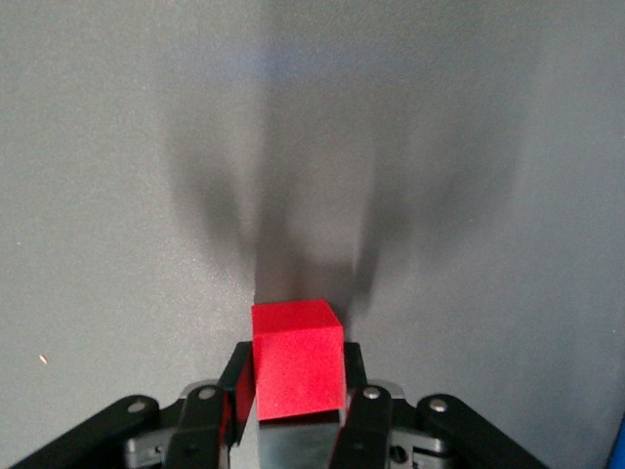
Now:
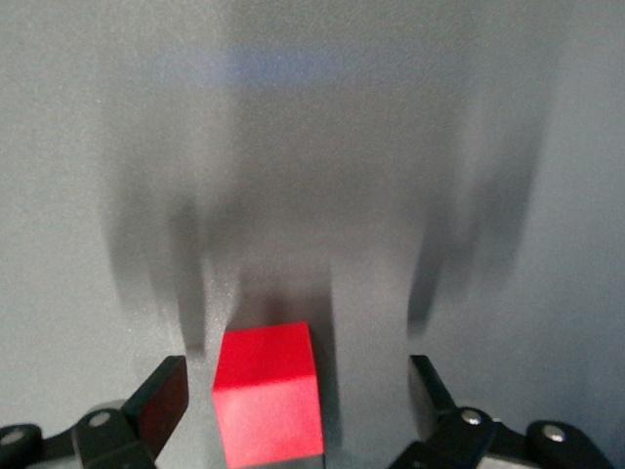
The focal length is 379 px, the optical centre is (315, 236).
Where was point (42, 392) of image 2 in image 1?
[85, 344]
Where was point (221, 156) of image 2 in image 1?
[247, 137]
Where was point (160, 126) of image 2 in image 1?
[196, 110]
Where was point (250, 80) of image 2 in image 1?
[274, 71]
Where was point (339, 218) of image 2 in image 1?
[349, 194]
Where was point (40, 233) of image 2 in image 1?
[89, 202]
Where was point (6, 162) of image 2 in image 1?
[64, 140]
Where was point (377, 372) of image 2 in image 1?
[381, 336]
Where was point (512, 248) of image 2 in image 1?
[504, 225]
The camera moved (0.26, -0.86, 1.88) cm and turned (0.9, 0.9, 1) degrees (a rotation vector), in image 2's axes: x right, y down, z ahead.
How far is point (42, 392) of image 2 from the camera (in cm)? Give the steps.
Same point in image 1: (85, 344)
Lens distortion: small
Without the rotation = (85, 344) rotated by (-0.9, -0.9, -1) degrees = (78, 356)
Disparity in x = 78 - 42 = 36 px
Pixels from centre = 78 - 315 = -237 px
Depth = (focal length × move right - pixels from centre × move ahead) / disparity = (379 × 0.26 - (-237) × 1.88) / 36 = (98.54 - (-445.56)) / 36 = 544.1 / 36 = 15.1 cm
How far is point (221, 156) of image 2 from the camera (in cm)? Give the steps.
Same point in image 1: (247, 137)
Lens distortion: small
Without the rotation = (247, 137) rotated by (-0.9, -0.9, -1) degrees = (239, 144)
Disparity in x = 239 - 221 = 18 px
Pixels from centre = 239 - 315 = -76 px
Depth = (focal length × move right - pixels from centre × move ahead) / disparity = (379 × 0.26 - (-76) × 1.88) / 18 = (98.54 - (-142.88)) / 18 = 241.42 / 18 = 13.4 cm
